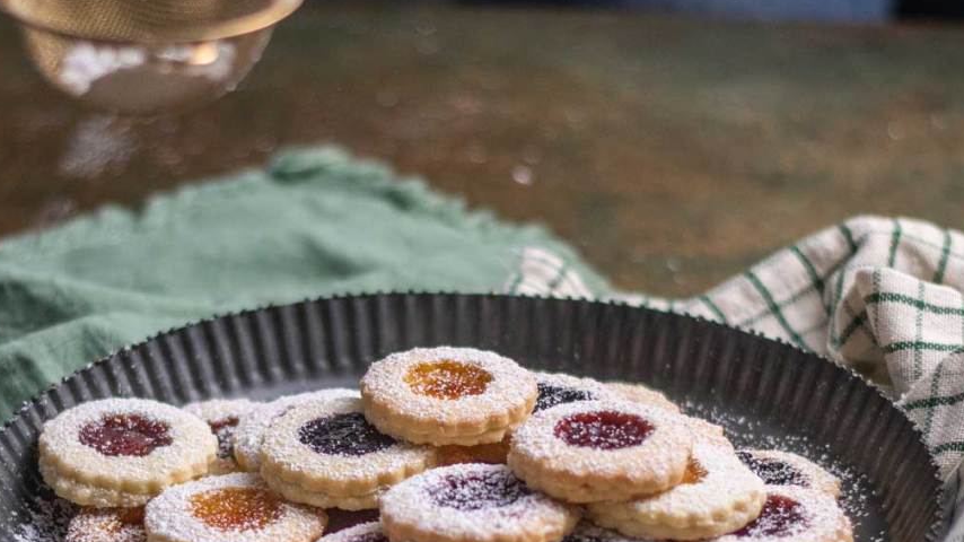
What depth would a depth sensor at the camera report for the cookie dusted with sugar at (473,517), in centimetres? Format: JSON Answer: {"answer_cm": 64.0}
What is the distance between the camera and the gold sieve, in centimetres? Format: JSON Answer: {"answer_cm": 81.9}
Report the point-to-point distance between the cookie dusted with sugar at (473,517) and the gold sieve at (143,3). Give it in centimetres. Format: JSON Answer: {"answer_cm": 25.7}
